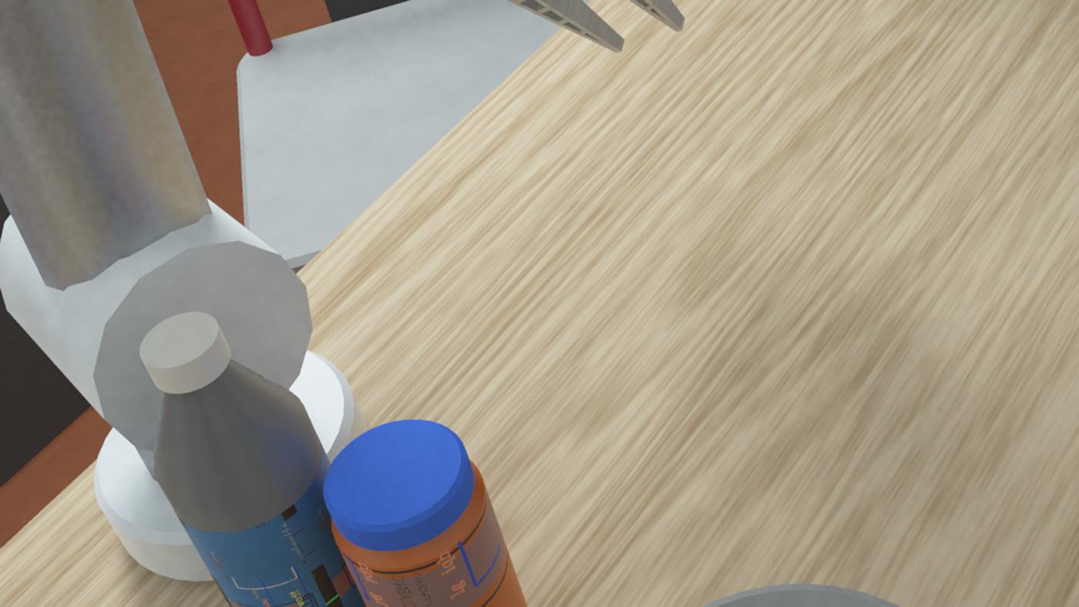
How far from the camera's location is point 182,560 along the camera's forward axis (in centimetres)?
64.8

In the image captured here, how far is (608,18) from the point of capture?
3.210 feet

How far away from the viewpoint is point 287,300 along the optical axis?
607 mm

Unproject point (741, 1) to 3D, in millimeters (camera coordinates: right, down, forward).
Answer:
(139, -207, 958)

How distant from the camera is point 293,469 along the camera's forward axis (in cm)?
53.2

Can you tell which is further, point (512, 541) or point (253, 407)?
point (512, 541)

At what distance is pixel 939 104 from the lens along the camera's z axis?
824 mm

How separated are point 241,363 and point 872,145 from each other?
15.63 inches

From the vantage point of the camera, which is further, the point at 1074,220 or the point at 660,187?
the point at 660,187

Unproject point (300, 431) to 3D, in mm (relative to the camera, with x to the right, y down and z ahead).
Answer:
(-92, 49, 537)

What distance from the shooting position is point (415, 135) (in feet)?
4.37

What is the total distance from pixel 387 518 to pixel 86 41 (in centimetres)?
20.8

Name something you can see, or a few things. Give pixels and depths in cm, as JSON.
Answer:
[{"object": "bottle", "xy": [243, 472], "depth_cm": 52.1}]

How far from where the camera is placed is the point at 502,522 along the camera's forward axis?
65.1 cm

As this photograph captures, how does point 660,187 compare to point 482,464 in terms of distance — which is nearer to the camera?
point 482,464

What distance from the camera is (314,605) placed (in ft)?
1.87

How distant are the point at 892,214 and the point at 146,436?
408 millimetres

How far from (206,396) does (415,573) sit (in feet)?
0.33
